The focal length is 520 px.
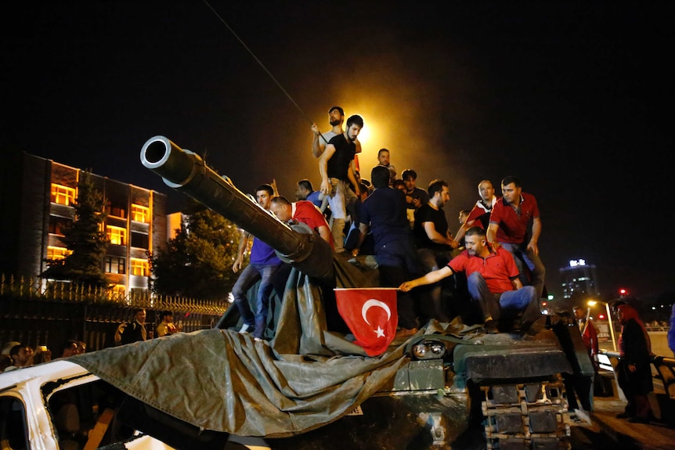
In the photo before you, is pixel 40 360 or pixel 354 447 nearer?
pixel 354 447

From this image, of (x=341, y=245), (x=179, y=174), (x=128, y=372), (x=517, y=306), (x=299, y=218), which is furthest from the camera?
(x=341, y=245)

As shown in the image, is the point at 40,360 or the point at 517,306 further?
the point at 40,360

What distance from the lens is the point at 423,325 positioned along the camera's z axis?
228 inches

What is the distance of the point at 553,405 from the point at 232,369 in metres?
2.71

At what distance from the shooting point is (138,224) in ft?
148

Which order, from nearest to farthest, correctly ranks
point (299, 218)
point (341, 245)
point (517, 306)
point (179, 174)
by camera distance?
point (179, 174) < point (517, 306) < point (299, 218) < point (341, 245)

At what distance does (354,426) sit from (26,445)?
265 cm

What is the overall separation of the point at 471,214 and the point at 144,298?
10674 millimetres

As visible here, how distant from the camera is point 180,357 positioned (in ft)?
15.1

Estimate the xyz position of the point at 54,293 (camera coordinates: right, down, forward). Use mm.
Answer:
(-6755, 1644, 12461)

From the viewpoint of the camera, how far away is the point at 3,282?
11.3m

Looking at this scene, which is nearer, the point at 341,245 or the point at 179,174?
the point at 179,174

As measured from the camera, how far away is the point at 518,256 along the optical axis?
6.95 meters

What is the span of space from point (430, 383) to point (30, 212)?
39.6 m

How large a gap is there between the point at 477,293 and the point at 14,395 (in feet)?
13.6

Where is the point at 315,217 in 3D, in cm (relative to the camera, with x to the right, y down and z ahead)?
(-29, -11, 701)

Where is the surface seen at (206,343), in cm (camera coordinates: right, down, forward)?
(-121, 109, 480)

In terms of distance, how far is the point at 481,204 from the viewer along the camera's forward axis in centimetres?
838

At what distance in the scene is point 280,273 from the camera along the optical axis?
624 cm

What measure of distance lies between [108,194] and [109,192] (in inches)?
9.3

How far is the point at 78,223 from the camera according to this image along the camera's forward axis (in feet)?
86.9

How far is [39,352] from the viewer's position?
8.68 m
